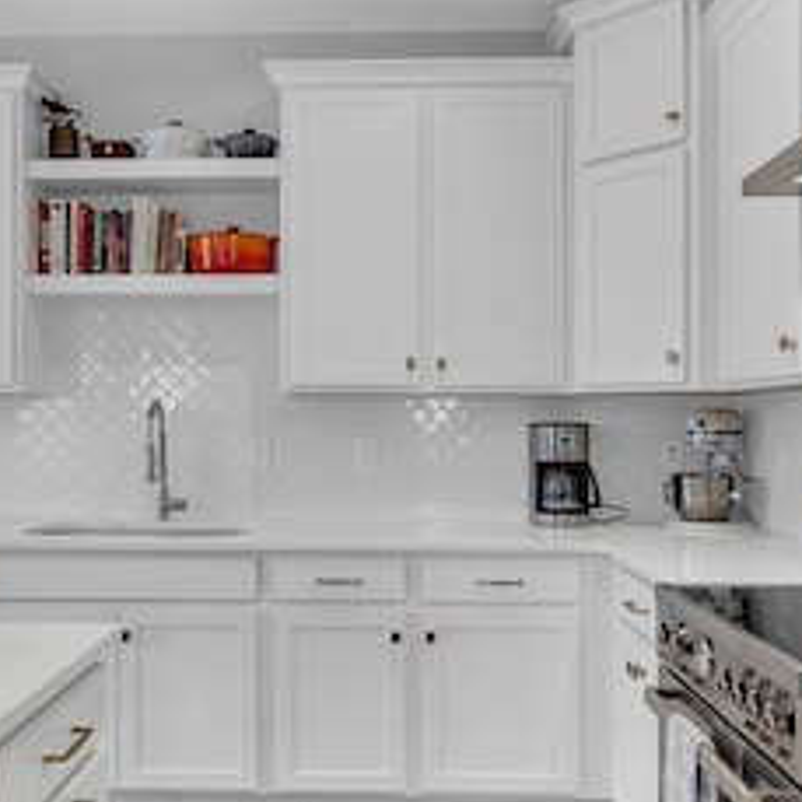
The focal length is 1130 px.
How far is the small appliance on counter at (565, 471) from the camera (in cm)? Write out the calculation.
Edge pixels: (565, 420), (565, 521)
True size ≈ 33.5 cm
Size in the image = 521 - 420 = 101 px
Depth = focal length * true size / size in the image = 1130 * 33.5 / 101 = 374.8 cm
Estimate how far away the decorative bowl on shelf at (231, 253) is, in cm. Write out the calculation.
Edge pixels: (184, 249), (278, 249)
True size ≈ 31.5 cm
Size in the image = 278 - 184 = 94 px
Depth = focal length * true size / size in the image = 1130 * 31.5 / 94 = 378.7 cm
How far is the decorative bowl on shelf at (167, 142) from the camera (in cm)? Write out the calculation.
Edge pixels: (133, 140), (209, 138)
True size ≈ 25.3 cm
Size in the image = sqrt((209 - 133)^2 + (140 - 138)^2) = 76 px
Depth = focal length * true size / size in the image = 1130 * 25.3 / 76 = 376.2 cm
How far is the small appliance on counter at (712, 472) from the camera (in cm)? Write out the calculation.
Edge pixels: (707, 406), (707, 522)
True size ≈ 37.8 cm
Size in the image = 522 - 406 = 116 px
Depth = focal length * true size / size in the image = 1130 * 37.8 / 116 = 368.2 cm
